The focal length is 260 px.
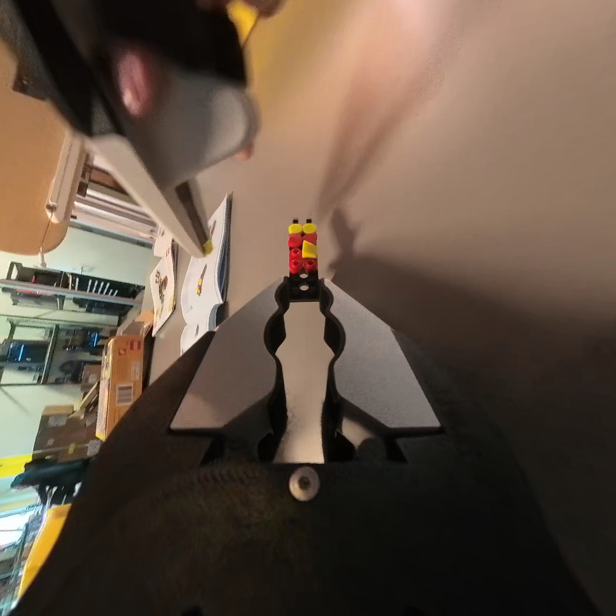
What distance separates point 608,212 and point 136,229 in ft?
15.350

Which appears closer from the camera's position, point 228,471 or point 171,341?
point 228,471

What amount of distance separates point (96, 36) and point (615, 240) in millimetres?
159

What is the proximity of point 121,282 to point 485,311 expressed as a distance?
5340 millimetres

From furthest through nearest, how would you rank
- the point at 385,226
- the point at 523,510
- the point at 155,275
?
1. the point at 155,275
2. the point at 385,226
3. the point at 523,510

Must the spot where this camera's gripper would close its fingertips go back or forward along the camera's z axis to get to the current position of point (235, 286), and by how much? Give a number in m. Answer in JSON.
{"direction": "forward", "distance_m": 0.101}

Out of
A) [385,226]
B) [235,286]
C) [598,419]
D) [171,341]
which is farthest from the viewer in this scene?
[171,341]

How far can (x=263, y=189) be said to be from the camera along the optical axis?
0.246m

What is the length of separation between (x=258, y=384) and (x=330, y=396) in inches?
2.99

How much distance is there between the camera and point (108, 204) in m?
3.609

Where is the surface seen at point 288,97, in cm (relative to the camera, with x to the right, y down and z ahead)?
(-1.8, -19.6, 24.1)

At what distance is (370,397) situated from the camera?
7.2 cm

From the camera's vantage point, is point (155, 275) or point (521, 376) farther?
point (155, 275)

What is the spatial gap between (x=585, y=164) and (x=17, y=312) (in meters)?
6.982

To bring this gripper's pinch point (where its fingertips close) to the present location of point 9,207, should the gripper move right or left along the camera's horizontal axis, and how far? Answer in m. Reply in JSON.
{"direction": "left", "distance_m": 0.451}

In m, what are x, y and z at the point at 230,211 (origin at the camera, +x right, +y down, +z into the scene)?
(-0.089, -0.111, 0.298)

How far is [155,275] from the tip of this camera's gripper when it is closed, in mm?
436

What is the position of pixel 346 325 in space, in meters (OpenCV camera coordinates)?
(0.015, 0.007, 0.099)

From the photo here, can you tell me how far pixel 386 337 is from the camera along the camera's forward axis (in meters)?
0.093

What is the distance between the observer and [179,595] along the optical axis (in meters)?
0.038

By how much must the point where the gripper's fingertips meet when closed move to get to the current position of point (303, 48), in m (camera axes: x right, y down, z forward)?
(-0.004, -0.221, 0.083)

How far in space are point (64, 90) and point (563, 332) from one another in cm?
16.9

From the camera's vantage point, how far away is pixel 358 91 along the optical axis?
0.169 m

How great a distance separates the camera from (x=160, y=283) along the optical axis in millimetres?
462

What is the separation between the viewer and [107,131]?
0.089 metres

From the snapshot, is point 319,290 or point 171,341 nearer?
point 319,290

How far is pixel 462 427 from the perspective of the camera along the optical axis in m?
0.064
